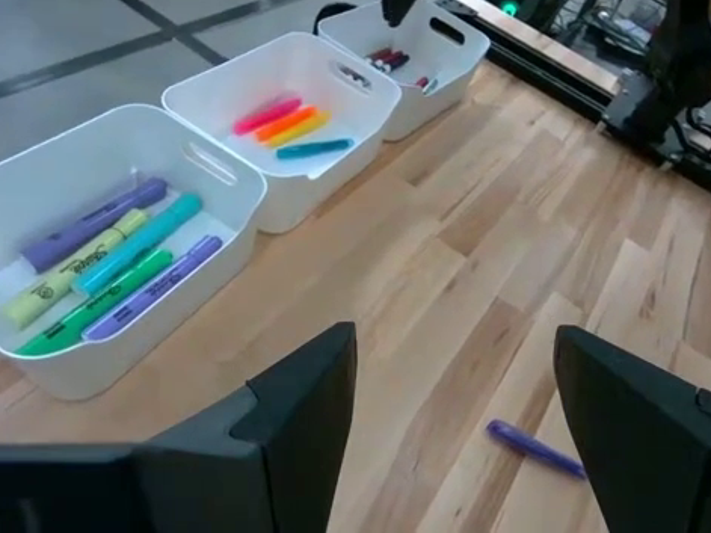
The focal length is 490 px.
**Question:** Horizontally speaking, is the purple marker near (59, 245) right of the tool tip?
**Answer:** no

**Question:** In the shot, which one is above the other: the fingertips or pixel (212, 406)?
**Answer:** the fingertips

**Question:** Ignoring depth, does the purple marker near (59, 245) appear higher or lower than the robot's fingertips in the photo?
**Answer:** higher

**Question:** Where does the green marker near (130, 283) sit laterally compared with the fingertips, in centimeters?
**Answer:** left by 22.2 centimeters

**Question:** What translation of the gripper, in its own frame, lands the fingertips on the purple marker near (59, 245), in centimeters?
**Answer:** left by 27.7 centimeters; down by 5.3 centimeters; forward by 24.3 centimeters

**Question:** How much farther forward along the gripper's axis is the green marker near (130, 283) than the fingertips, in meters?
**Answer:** 0.232 meters

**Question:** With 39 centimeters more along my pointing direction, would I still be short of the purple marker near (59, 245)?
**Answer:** no

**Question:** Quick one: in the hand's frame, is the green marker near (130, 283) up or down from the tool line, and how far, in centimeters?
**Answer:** down by 7.8 centimeters

